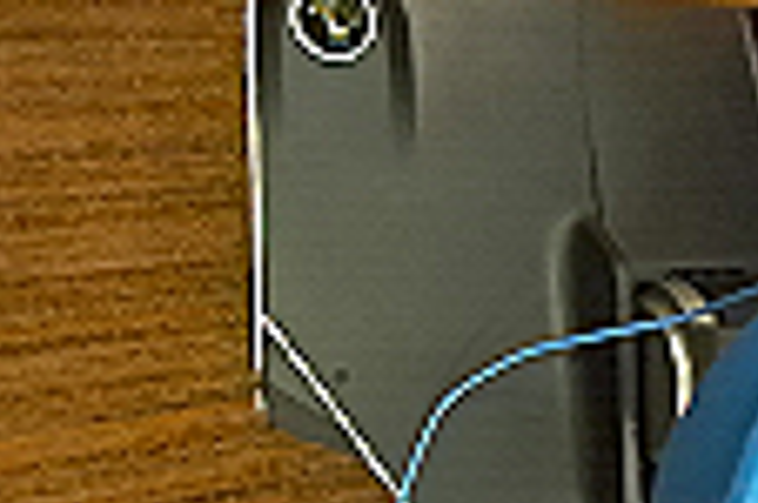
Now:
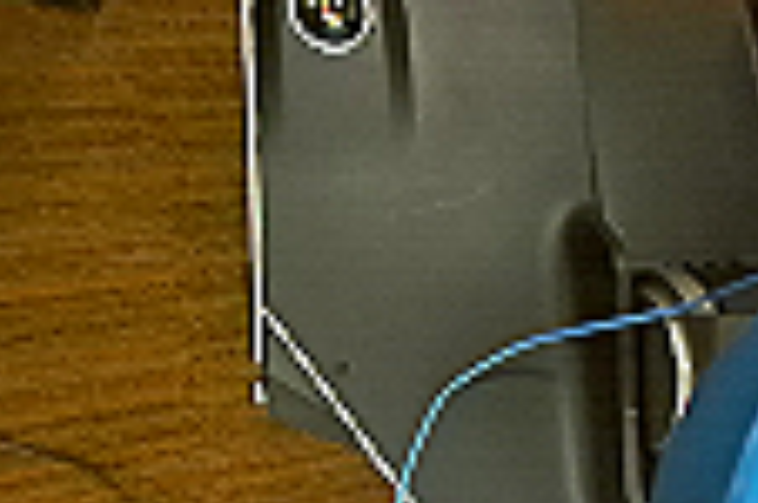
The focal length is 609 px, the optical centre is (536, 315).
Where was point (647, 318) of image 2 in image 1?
moved
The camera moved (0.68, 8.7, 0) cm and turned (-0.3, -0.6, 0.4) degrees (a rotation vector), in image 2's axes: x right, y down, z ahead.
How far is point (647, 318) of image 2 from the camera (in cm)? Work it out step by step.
In image 1: it moved, so can't triangulate
Depth by eye ≈ 38.3 cm
